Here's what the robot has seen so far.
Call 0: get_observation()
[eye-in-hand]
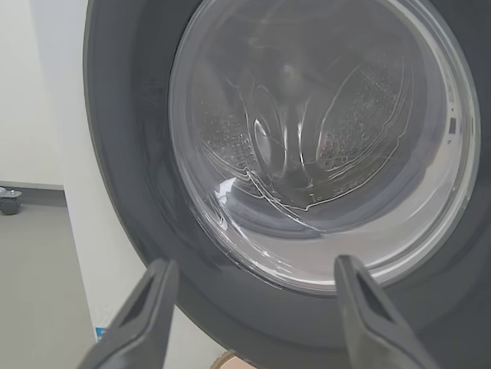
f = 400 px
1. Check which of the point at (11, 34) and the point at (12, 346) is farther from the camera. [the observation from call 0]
The farther one is the point at (11, 34).
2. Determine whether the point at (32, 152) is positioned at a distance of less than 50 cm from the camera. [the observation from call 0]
no
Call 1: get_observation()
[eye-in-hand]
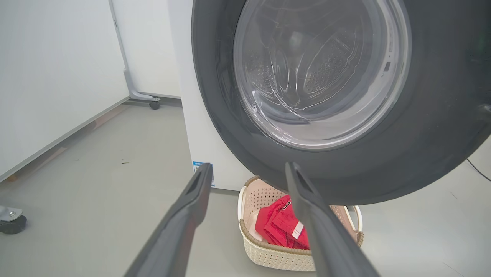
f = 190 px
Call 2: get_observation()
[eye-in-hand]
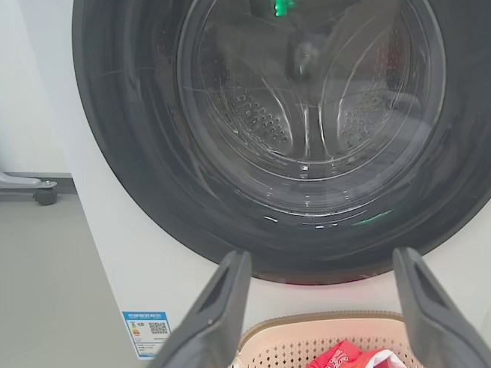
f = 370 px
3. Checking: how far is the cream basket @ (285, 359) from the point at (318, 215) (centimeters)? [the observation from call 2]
Around 20.4 cm, point to point.
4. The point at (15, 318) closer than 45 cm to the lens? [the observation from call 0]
no
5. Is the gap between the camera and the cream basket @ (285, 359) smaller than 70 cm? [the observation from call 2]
yes
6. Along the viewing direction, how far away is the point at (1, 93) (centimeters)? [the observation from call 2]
Looks like 100.7 cm.
